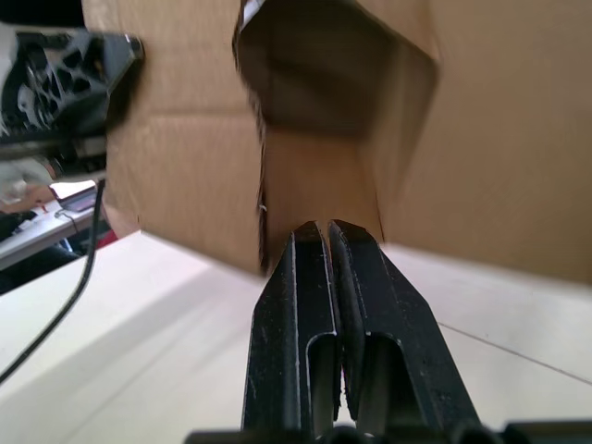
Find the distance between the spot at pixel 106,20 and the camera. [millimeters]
approx. 105 millimeters
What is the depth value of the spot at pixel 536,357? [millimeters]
approx. 238 millimeters
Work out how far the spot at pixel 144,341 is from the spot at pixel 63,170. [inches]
approx. 10.6 inches
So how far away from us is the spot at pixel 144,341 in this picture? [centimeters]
approx. 35.9 centimeters
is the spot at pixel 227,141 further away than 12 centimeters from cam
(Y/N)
N
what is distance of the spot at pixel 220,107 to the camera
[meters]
approx. 0.085 meters
